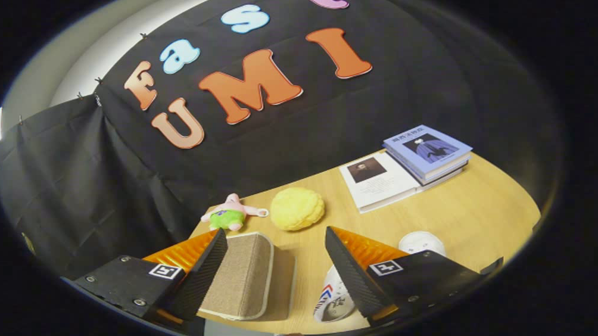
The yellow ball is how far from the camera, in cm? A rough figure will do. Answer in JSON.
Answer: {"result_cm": 49}
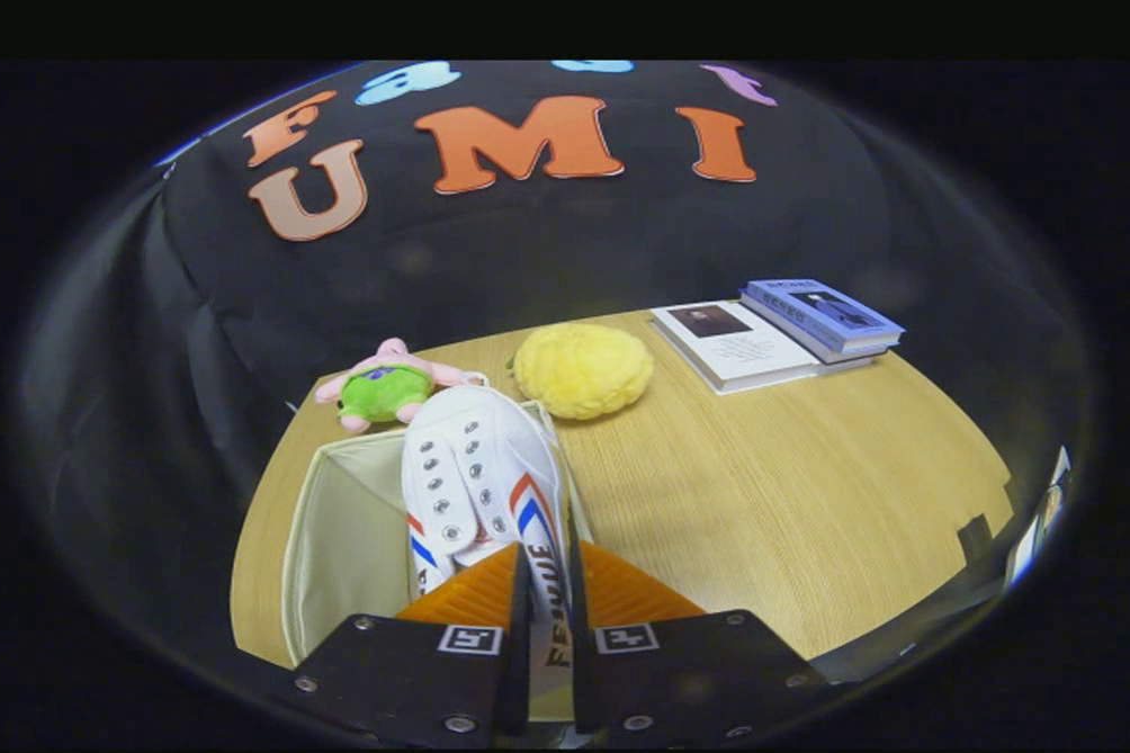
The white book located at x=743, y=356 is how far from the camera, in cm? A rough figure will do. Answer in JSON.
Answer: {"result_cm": 48}
